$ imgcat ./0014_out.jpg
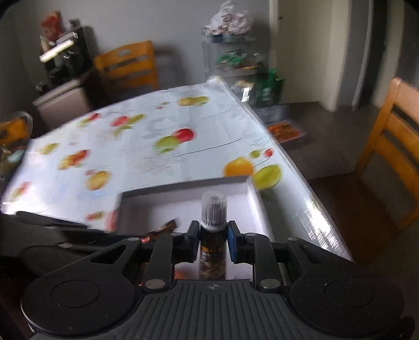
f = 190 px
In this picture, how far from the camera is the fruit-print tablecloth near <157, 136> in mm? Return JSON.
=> {"result_mm": 420}
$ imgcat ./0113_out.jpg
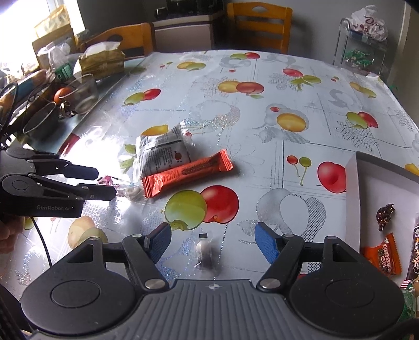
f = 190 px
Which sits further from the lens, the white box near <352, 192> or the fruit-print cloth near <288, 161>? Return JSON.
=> {"result": "fruit-print cloth"}
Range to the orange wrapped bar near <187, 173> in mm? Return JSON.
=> {"result_mm": 251}
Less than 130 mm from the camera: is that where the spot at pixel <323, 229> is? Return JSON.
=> {"result": false}
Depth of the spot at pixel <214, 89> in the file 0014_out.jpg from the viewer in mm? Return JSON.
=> {"result_mm": 541}
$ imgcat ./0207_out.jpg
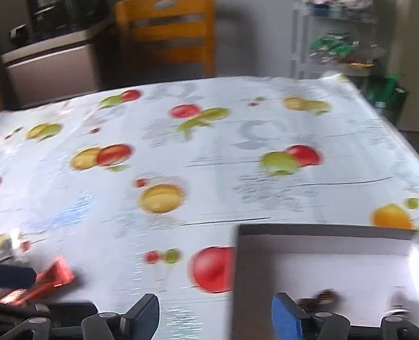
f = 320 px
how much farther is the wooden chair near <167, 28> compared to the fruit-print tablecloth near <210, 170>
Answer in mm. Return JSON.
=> {"result_mm": 871}
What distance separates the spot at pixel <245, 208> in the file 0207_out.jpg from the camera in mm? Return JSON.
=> {"result_mm": 362}
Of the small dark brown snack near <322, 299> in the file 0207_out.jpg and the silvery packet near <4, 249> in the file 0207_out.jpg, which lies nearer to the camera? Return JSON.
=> {"result": "small dark brown snack"}
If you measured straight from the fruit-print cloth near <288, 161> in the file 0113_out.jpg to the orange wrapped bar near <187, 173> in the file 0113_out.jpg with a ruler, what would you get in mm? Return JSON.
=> {"result_mm": 144}
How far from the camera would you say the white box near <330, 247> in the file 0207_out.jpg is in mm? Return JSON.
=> {"result_mm": 287}
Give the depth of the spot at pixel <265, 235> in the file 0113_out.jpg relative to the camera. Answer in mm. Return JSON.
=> {"result_mm": 109}
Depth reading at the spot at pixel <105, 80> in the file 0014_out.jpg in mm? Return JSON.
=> {"result_mm": 1093}
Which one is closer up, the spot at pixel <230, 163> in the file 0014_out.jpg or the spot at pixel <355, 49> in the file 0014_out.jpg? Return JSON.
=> {"result": "spot at pixel <230, 163> in the file 0014_out.jpg"}
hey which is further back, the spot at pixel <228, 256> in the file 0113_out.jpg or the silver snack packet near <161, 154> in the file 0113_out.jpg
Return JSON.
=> {"result": "silver snack packet near <161, 154> in the file 0113_out.jpg"}
